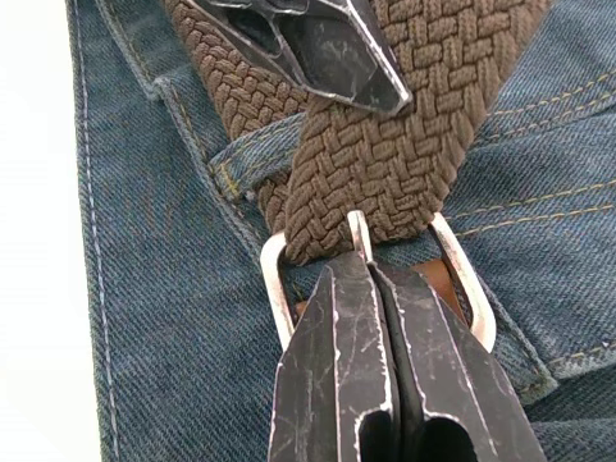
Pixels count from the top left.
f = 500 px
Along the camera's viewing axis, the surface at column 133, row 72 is 16cm out.
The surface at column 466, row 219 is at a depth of 11cm.
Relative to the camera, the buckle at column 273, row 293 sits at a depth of 11cm.
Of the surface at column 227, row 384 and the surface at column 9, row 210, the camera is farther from the surface at column 9, row 210.
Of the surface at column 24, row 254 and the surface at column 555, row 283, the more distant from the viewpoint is the surface at column 24, row 254.
